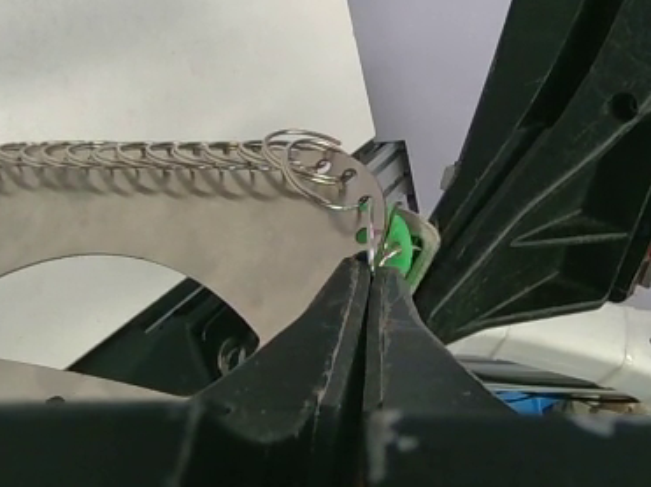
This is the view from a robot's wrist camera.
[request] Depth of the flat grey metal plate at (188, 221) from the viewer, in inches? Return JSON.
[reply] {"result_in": 7.5}
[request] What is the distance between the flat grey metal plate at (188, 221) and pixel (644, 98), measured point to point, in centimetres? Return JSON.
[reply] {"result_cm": 12.4}
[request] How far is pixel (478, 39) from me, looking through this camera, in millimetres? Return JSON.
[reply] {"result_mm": 705}
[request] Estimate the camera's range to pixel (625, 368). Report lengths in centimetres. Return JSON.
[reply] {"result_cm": 46.5}
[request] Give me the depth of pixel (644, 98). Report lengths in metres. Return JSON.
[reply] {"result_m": 0.165}
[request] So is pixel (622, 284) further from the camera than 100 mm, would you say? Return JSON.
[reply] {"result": true}
